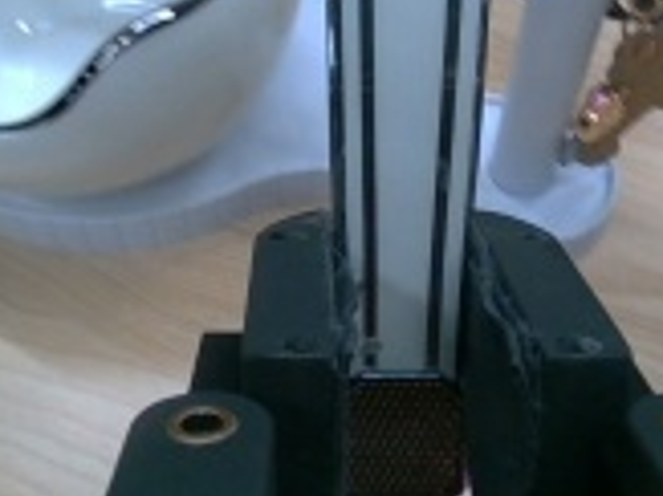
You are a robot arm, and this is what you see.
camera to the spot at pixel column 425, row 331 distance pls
Approx. 9.5 centimeters

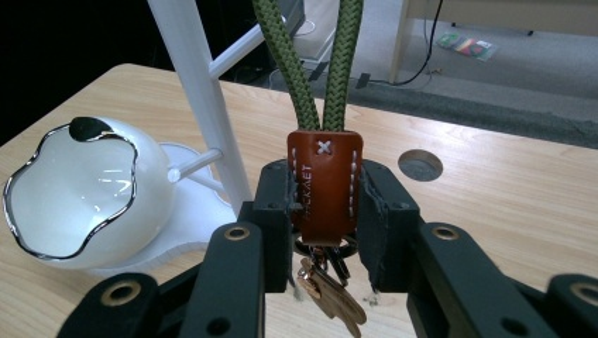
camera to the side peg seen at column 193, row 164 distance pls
Approx. 16.5 centimeters

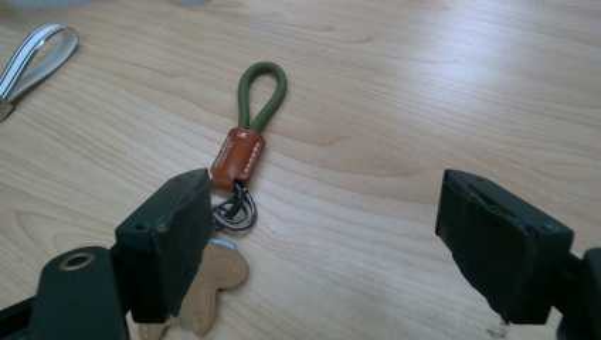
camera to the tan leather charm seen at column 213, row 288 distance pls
Approx. 14.8 centimeters

